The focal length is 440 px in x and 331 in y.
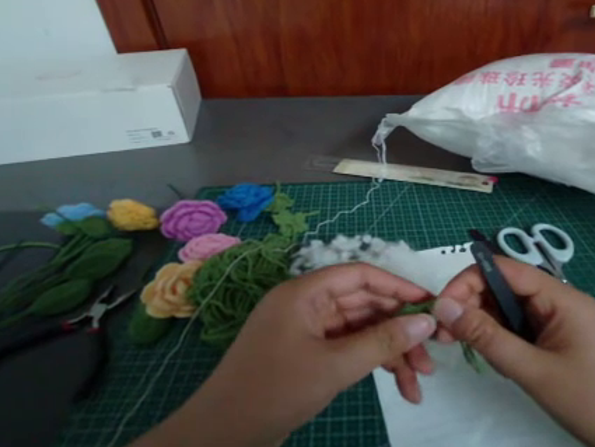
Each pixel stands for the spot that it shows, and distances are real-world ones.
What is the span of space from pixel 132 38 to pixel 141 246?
56.5cm

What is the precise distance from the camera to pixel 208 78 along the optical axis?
34.96 inches

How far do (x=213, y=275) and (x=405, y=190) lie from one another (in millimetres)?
259

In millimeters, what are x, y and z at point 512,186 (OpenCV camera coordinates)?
(259, -53, 515)

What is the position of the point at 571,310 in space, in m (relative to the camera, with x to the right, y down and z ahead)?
(0.136, 0.057, 0.227)

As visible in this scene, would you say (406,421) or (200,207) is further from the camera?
(200,207)

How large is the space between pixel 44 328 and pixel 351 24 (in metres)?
0.68

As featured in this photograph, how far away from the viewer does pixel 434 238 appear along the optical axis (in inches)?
17.96

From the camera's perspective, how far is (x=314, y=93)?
840 mm

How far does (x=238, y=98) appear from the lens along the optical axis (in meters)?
0.90

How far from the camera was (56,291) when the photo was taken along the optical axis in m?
0.47

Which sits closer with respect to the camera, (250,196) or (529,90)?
(529,90)

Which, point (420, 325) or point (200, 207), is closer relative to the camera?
point (420, 325)

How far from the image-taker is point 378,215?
0.50 meters

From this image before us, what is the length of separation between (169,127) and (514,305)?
0.58m

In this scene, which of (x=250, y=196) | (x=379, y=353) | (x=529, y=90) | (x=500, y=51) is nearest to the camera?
(x=379, y=353)

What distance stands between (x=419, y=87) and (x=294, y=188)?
0.45m

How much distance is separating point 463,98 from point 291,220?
25.8 cm

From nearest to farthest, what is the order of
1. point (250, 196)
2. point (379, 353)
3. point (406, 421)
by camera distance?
point (379, 353) < point (406, 421) < point (250, 196)

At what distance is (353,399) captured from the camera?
0.35 metres

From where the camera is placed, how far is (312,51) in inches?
29.98

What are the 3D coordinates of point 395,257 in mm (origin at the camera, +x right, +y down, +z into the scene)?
(88, 39, 416)

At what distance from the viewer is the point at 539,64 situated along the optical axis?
0.43m
